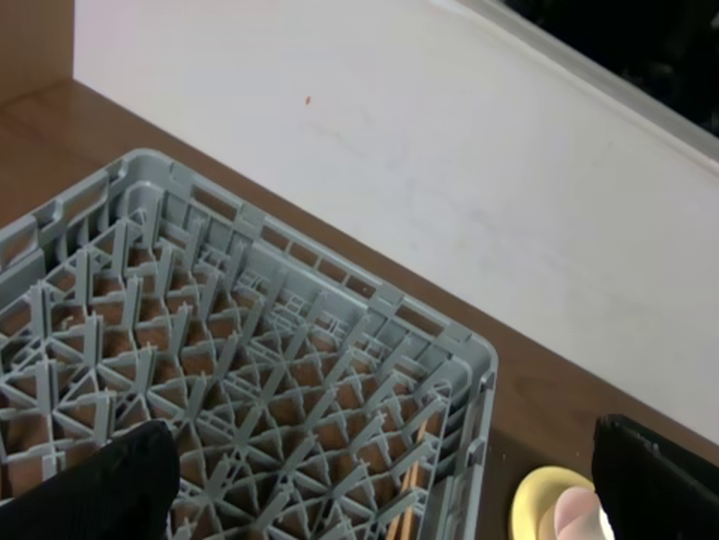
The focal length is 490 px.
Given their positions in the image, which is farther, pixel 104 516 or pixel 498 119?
pixel 498 119

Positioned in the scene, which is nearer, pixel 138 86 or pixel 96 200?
pixel 96 200

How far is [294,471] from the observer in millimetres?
474

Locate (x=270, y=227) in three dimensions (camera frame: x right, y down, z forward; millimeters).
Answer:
(-107, -52, 594)

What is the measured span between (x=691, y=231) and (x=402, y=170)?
0.380 metres

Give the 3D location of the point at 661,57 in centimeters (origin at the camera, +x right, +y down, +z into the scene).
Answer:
(36.6, -25.7, 57.0)

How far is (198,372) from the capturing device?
1.693ft

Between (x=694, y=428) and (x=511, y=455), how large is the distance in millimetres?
391

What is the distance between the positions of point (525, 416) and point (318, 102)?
0.512 meters

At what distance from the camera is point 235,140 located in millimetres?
729

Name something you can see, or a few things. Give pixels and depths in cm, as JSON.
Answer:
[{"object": "grey dishwasher rack", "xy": [196, 375], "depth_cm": 51.1}, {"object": "chopsticks", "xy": [411, 480], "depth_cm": 50.4}]

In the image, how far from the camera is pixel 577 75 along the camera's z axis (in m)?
0.541

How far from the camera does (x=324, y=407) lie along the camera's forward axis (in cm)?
53.3

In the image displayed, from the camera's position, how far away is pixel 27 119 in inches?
26.60

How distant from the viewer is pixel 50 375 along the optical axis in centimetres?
44.6

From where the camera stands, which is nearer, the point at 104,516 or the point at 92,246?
the point at 104,516

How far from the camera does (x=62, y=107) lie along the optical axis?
0.713m

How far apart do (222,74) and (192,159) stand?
137 millimetres
